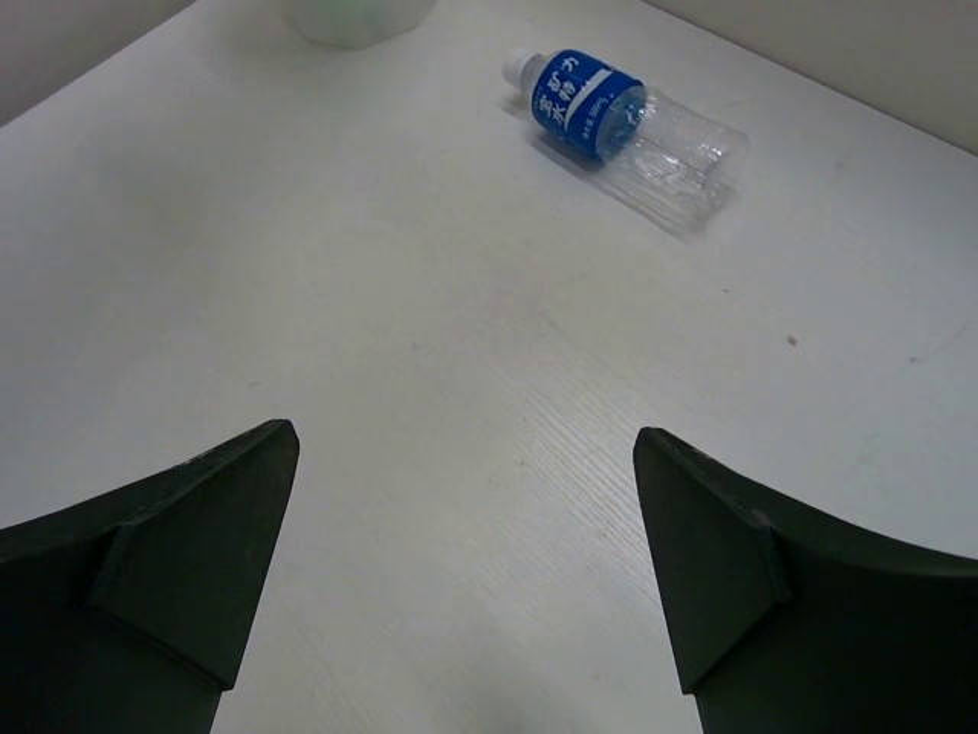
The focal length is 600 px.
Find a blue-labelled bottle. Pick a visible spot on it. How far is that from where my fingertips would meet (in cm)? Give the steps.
Where the fingertips would meet: pixel (464, 442), depth: about 14.9 cm
Blue-labelled bottle: pixel (589, 103), depth: about 43.5 cm
Forward = object depth - fingertip depth = 43.5 - 14.9 = 28.6 cm
Right of the fingertips: about 7.9 cm
Down from the fingertips: about -21.6 cm
Total distance = sqrt(forward^2 + right^2 + down^2) = sqrt(28.6^2 + 7.9^2 + (-21.6)^2) = 36.7 cm
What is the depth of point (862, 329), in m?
0.392
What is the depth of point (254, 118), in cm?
56.3
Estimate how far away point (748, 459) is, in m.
0.365
